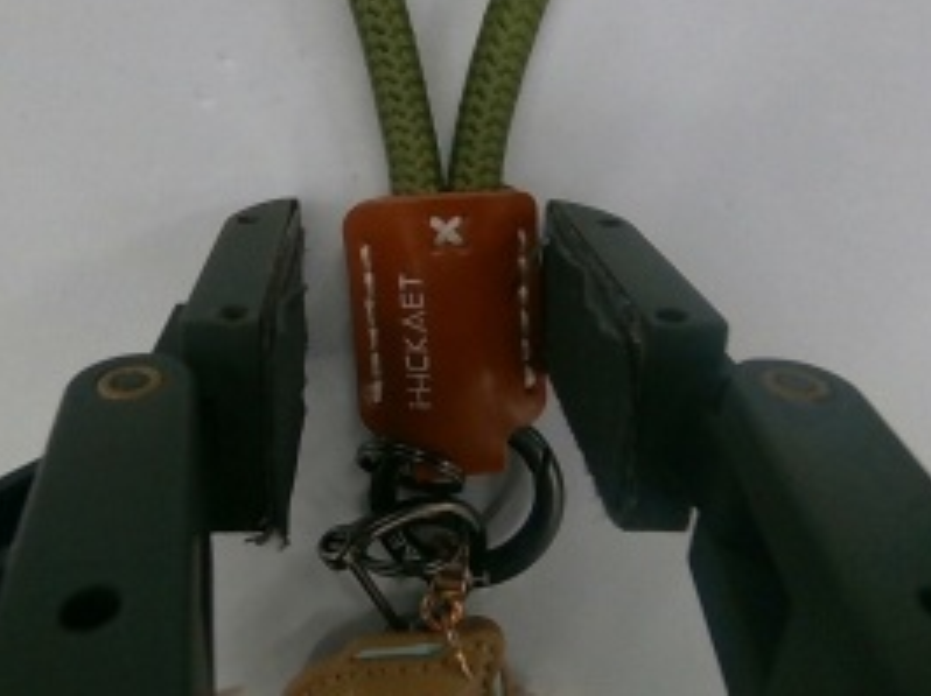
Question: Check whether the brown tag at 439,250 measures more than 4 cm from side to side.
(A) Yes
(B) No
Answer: B

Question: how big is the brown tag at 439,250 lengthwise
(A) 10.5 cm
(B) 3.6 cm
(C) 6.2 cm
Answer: B

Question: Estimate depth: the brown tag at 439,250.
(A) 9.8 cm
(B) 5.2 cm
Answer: A

